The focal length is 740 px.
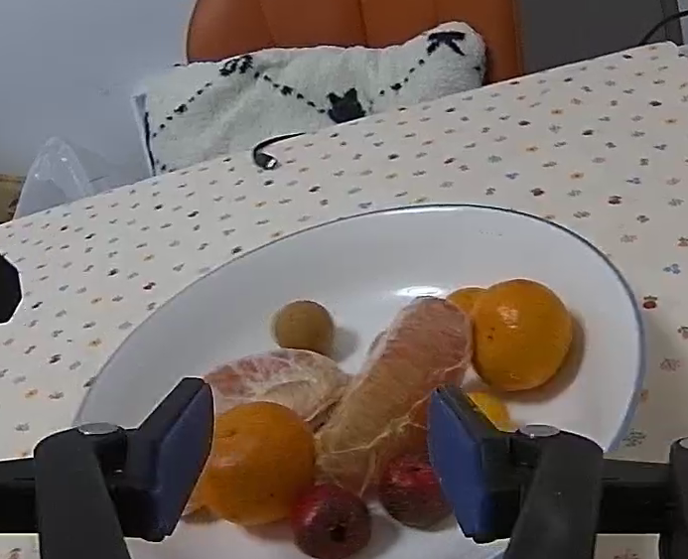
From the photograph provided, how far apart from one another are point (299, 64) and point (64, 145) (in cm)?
99.7

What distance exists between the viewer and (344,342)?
0.317 m

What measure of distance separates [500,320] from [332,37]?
808mm

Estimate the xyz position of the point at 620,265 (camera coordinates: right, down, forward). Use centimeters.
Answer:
(12.3, -0.5, 31.4)

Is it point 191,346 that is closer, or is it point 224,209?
point 191,346

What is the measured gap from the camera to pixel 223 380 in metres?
0.285

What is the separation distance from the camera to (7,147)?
186.9 centimetres

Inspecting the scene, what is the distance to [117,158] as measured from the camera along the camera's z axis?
187.5 cm

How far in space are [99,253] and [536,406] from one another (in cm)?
34.8

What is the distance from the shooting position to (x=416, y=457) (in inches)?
8.87

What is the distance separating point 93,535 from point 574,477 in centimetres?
5.7

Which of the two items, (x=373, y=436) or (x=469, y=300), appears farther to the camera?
(x=469, y=300)

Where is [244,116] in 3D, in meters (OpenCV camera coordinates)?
(-0.123, -0.202, 0.900)

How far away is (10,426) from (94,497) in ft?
1.004

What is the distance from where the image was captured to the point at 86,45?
5.662 ft

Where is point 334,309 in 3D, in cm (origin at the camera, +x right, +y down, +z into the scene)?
(-0.4, 1.3, 32.8)

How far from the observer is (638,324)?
0.728ft

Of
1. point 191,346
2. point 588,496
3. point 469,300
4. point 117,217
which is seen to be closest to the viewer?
point 588,496

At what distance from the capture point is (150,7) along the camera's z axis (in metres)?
1.679

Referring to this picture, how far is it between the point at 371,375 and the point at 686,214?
0.190m

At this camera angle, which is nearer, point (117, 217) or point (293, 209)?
point (293, 209)

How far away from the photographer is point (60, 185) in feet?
5.433

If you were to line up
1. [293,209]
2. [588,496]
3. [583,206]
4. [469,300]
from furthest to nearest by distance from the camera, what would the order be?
1. [293,209]
2. [583,206]
3. [469,300]
4. [588,496]
